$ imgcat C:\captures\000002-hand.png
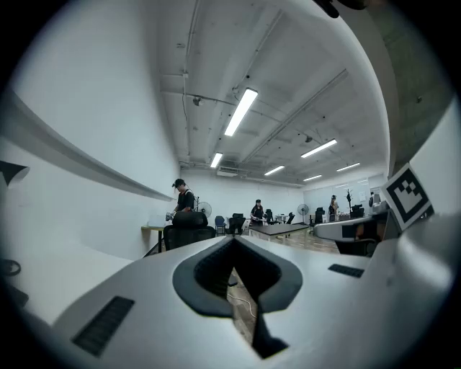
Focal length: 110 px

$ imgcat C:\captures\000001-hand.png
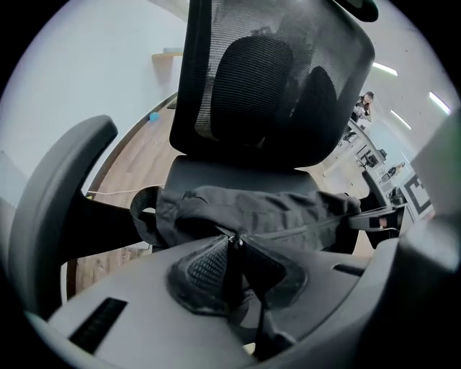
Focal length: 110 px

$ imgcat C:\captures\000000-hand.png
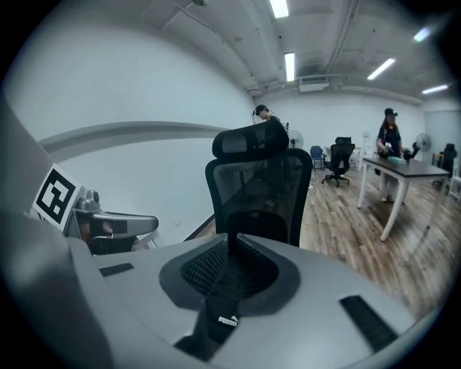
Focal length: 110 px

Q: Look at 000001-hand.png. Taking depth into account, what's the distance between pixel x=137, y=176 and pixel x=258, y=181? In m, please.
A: 0.83
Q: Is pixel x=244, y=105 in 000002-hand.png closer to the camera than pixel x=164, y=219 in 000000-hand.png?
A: nope
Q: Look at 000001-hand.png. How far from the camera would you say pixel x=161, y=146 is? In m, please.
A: 0.83
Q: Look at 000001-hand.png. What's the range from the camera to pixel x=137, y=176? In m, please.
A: 0.64
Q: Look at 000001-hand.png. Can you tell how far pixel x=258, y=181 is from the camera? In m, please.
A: 0.27
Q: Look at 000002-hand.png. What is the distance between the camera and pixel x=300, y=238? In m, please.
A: 3.29
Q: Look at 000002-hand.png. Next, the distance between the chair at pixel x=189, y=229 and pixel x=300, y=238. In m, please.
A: 4.05
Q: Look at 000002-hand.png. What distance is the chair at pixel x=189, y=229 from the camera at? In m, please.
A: 1.01
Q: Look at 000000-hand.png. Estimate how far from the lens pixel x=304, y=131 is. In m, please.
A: 3.23
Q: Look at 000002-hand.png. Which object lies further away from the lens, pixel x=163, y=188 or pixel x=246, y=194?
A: pixel x=246, y=194
